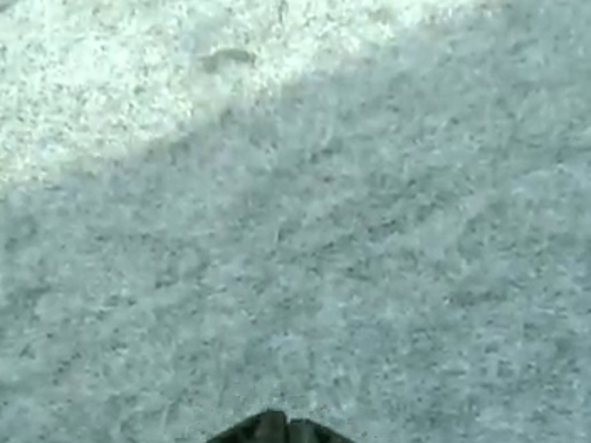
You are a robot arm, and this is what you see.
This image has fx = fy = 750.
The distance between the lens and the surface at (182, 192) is 17.9 cm.
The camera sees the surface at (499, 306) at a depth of 15.7 cm.
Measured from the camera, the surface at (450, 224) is 16.4 cm away.
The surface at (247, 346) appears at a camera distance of 16.5 cm.
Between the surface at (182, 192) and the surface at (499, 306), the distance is 7.7 cm.
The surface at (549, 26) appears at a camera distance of 17.3 cm.
